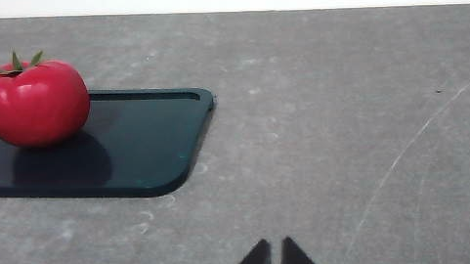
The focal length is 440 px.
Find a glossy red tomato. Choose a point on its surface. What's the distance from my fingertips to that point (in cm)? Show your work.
Where the fingertips would meet: pixel (277, 253), depth ≈ 12.3 cm
Glossy red tomato: pixel (36, 105), depth ≈ 34.1 cm
Ahead = object depth − fingertip depth = 34.1 − 12.3 = 21.8 cm
Right of the fingertips ≈ -18.3 cm
Down from the fingertips ≈ -6.2 cm
Straight-line distance = √(ahead² + right² + down²) = √(21.8² + (-18.3)² + (-6.2)²) = 29.1 cm
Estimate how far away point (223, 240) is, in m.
0.284
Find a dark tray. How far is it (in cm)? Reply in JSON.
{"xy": [134, 149], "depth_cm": 37.0}
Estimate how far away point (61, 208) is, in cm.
31.7
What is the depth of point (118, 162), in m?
0.354
